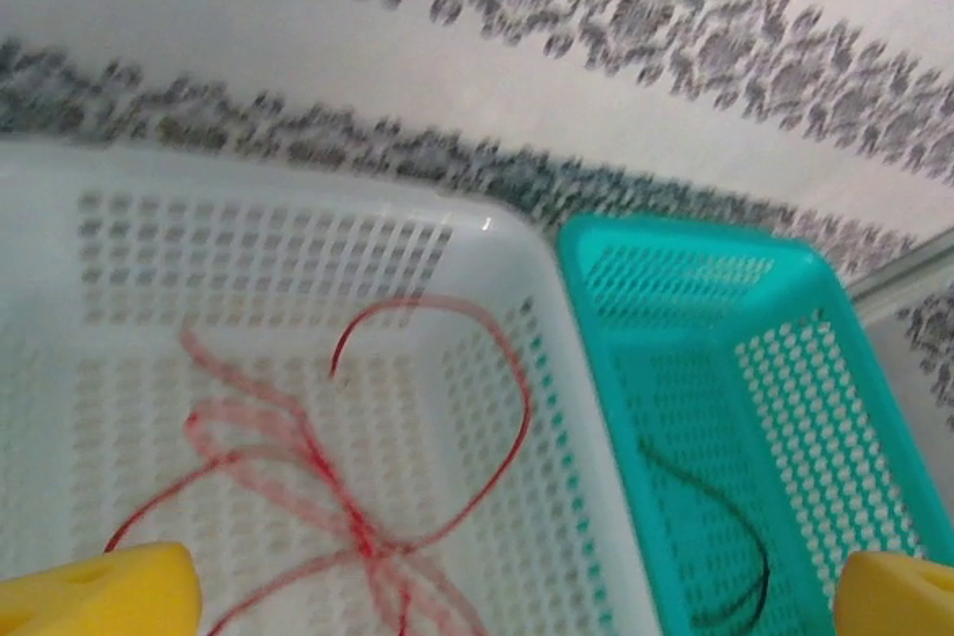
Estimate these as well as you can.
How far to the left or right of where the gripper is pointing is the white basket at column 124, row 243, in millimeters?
169 millimeters left.
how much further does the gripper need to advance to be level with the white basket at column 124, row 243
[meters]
0.195 meters.
